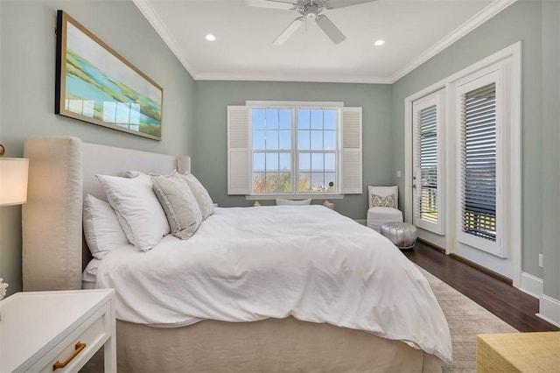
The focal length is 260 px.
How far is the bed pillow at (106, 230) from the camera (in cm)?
146.0
